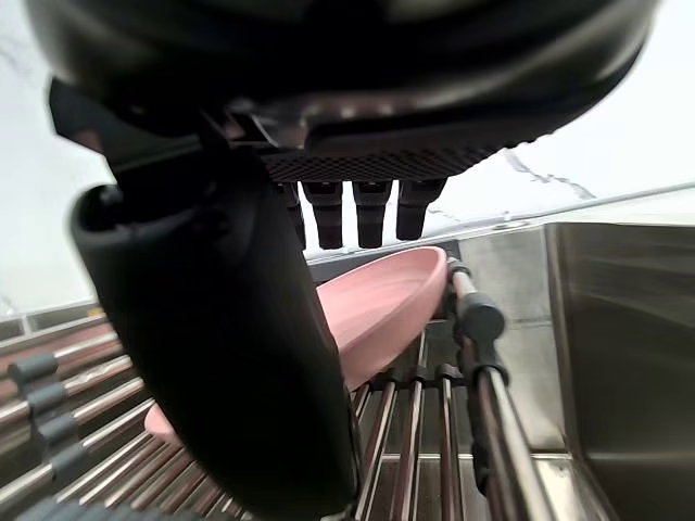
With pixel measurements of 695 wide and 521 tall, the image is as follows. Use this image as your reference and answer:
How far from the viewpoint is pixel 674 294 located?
0.380ft

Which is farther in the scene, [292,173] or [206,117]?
[292,173]

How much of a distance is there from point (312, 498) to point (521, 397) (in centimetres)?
24.9

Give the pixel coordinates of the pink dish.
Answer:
(380, 310)

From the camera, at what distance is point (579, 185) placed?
353mm

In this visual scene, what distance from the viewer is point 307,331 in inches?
2.54

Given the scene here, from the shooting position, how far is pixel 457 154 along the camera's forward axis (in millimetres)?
68

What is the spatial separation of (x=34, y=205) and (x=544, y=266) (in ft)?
2.563

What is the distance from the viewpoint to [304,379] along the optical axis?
64mm

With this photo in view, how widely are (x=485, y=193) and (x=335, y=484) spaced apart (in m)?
0.366

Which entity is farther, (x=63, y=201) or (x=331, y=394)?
(x=63, y=201)

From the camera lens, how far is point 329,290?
0.903 feet

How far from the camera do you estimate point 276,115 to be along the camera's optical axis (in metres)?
0.050

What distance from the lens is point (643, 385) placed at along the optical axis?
192 mm

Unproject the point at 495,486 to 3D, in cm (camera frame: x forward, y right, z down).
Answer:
(5.5, 2.4, 3.7)

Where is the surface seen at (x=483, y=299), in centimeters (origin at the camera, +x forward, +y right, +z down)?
(10.6, 4.3, 1.1)

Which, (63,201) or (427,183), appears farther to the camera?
(63,201)

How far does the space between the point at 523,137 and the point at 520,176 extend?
349 mm
